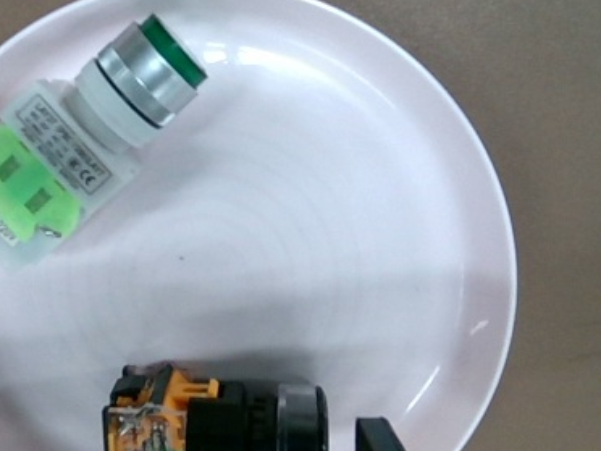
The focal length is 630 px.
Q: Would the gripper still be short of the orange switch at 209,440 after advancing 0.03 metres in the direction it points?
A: No
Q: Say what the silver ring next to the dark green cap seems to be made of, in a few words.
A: Shiny metal
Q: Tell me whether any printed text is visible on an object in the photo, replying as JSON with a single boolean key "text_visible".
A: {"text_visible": true}
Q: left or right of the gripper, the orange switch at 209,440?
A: Right
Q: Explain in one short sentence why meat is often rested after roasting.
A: Resting lets the juices settle back through the meat so it stays moist when cut.
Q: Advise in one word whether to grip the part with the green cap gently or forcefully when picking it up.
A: Gently
